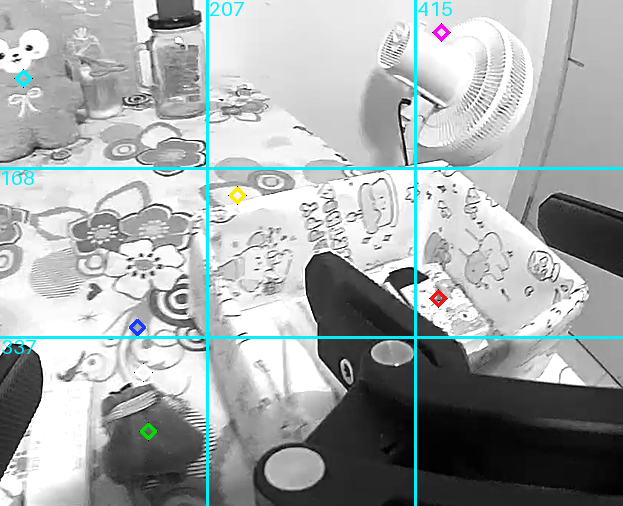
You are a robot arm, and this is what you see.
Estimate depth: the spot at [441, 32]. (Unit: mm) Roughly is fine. 928
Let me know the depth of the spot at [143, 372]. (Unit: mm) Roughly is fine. 293
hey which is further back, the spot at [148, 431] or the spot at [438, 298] spot at [438, 298]
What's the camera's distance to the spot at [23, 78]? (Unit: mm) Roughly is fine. 469
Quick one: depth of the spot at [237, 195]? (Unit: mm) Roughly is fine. 461
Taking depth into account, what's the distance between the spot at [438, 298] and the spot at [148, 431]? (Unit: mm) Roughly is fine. 208
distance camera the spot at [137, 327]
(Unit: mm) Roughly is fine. 322
